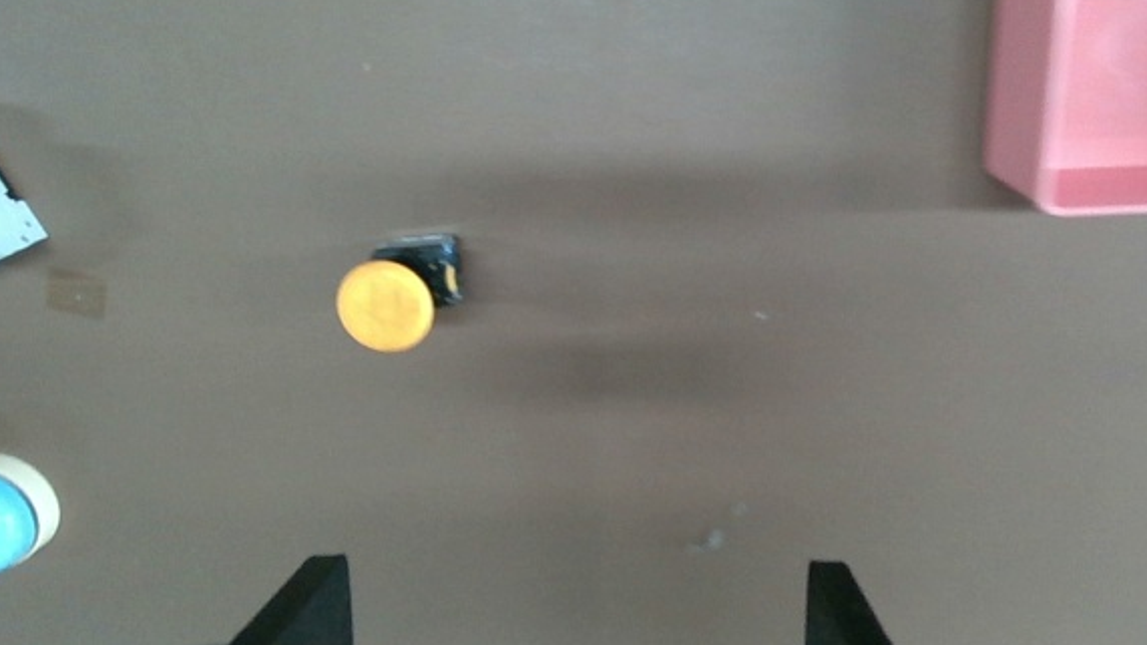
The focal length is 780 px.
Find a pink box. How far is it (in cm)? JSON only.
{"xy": [1135, 39], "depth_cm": 37.3}
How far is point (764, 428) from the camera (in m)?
0.425
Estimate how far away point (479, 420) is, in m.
0.420
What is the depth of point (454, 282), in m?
0.369
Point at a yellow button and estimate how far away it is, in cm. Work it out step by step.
Location: (384, 300)
Edge pixels: (338, 305), (432, 305)
Apparent size = 432 - 338 = 94 px
Real size ≈ 3.9 cm
Depth = focal length · real size / apparent size = 780 · 3.9 / 94 = 32.4 cm
